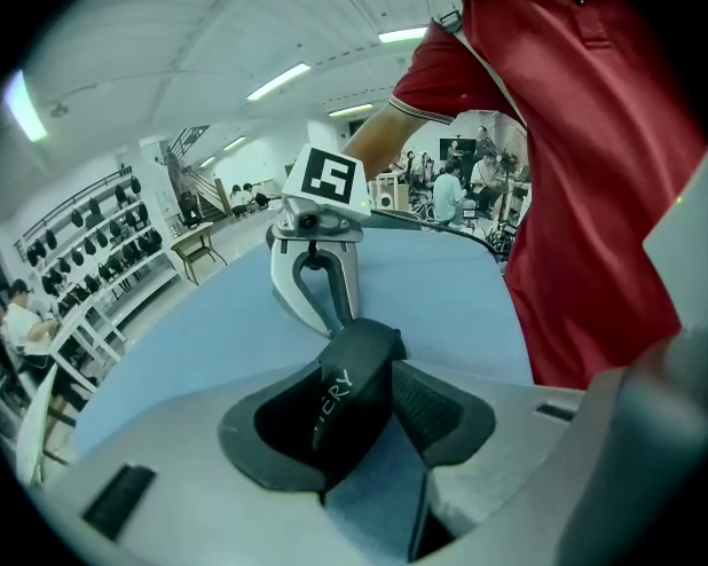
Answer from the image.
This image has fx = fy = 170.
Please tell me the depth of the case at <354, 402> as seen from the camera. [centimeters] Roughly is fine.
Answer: Close to 9 centimeters.
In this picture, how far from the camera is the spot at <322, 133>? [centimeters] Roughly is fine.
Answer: Around 371 centimeters.
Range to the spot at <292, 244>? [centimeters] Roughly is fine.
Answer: I'd estimate 17 centimeters.
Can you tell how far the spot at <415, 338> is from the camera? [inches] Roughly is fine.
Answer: Maybe 7 inches.
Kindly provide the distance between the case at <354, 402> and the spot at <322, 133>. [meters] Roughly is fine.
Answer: About 5.52 meters apart.
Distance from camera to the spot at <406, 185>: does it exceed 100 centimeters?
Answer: yes
